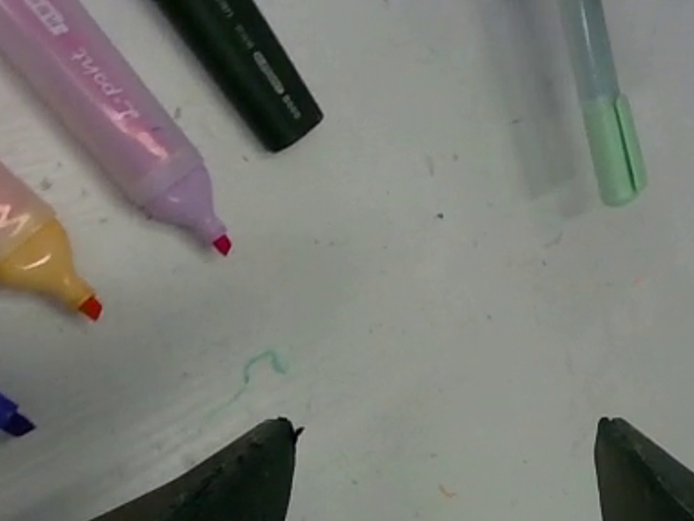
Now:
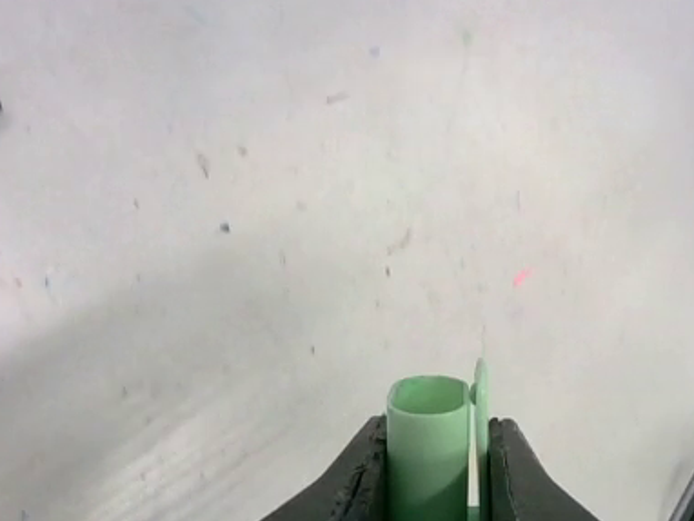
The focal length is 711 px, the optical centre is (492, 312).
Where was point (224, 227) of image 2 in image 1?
[439, 215]
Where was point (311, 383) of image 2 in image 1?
[487, 343]
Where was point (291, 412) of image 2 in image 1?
[472, 363]
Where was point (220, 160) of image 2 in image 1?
[441, 164]
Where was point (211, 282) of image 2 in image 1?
[429, 256]
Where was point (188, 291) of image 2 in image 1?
[414, 261]
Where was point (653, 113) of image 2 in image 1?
out of view
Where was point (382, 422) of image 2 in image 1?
on the gripper
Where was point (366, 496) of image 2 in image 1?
on the gripper
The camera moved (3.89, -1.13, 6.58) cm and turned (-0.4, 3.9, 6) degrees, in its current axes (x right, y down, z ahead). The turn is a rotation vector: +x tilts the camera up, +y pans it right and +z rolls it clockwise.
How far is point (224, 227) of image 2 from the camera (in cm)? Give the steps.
Same point in image 1: (439, 215)
Lens distortion: small
Without the rotation = (439, 215) rotated by (0.4, -3.9, -6) degrees = (380, 218)
Shift in x = 380 - 224 = 156 px
Pixels from centre = 380 - 492 = -112 px
Depth = (focal length * move right - pixels from centre * move ahead) / shift = (711 * 3.89 - (-112) * 6.58) / 156 = (2765.79 - (-736.96)) / 156 = 3502.75 / 156 = 22.5 cm
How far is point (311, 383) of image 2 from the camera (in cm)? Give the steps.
Same point in image 1: (487, 343)
Lens distortion: small
Without the rotation = (487, 343) rotated by (0.4, -3.9, -6) degrees = (442, 341)
Shift in x = 442 - 311 = 131 px
Pixels from centre = 442 - 492 = -50 px
Depth = (focal length * move right - pixels from centre * move ahead) / shift = (711 * 3.89 - (-50) * 6.58) / 131 = (2765.79 - (-329)) / 131 = 3094.79 / 131 = 23.6 cm
